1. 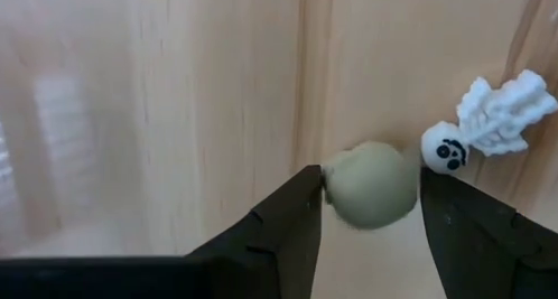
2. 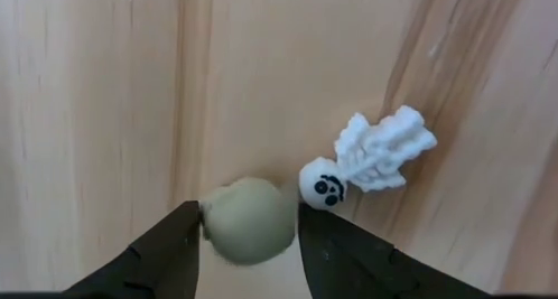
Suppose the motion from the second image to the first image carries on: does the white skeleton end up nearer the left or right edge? right
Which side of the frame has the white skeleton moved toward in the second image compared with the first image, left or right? left
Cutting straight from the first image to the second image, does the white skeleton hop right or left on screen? left
